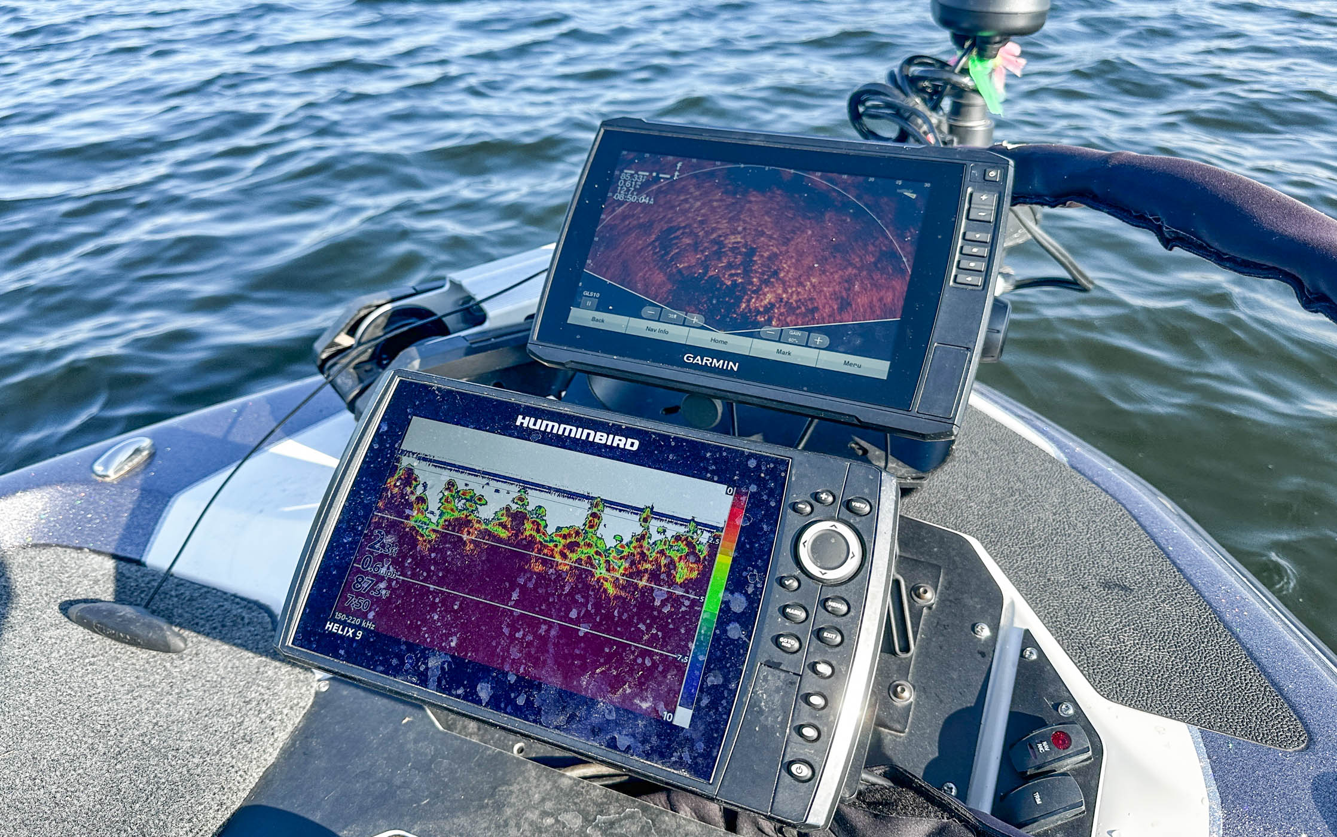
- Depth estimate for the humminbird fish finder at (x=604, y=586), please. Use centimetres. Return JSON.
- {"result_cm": 49.5}
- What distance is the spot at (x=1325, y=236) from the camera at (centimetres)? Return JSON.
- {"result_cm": 48.1}
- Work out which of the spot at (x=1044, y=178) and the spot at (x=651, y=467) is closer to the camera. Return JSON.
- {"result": "spot at (x=651, y=467)"}
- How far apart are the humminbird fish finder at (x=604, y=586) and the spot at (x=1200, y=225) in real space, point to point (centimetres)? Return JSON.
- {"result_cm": 37.7}
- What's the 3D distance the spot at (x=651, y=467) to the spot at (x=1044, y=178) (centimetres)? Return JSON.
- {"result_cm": 31.2}
